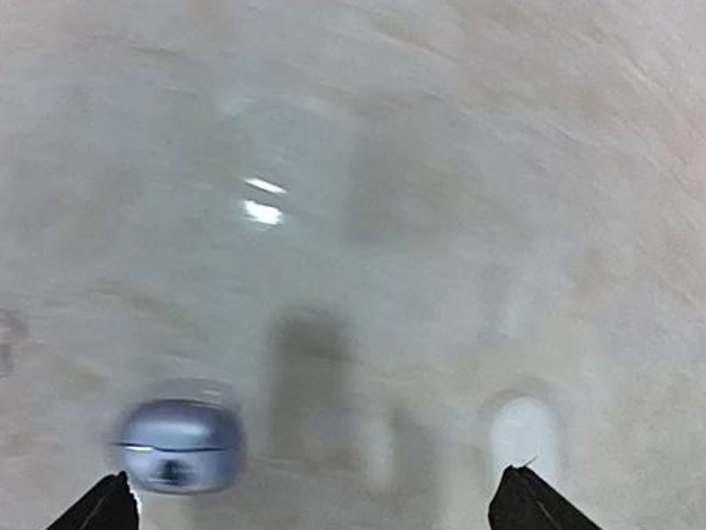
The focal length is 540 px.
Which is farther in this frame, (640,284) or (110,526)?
(640,284)

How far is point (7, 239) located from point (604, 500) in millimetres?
380

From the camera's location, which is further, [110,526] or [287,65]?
[287,65]

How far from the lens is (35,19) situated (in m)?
0.246

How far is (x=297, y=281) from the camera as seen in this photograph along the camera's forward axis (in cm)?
26.5

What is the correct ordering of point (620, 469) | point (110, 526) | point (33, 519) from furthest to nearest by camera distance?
point (620, 469) → point (33, 519) → point (110, 526)

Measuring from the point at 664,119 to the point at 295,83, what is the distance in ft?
0.758

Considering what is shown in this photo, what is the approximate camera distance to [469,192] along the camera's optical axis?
0.276 m

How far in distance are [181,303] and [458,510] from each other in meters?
0.188

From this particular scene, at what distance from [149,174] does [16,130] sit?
0.085 metres

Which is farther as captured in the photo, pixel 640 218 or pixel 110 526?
pixel 640 218

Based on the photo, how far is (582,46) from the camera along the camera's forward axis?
11.29 inches

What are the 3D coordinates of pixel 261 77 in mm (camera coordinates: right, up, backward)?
(-47, 97, -263)

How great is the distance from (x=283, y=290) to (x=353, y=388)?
0.201ft

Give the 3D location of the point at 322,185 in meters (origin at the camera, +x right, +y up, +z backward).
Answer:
(-0.015, 0.040, -0.267)

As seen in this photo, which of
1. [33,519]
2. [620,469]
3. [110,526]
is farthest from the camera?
[620,469]

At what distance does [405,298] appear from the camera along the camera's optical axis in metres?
0.272

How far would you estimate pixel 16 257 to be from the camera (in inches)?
9.68

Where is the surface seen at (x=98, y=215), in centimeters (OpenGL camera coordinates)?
(-13.0, 2.4, -25.2)

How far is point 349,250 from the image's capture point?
268 mm

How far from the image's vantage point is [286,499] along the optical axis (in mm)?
264

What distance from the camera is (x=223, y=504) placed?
26.0 cm

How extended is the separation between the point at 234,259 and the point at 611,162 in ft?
0.724
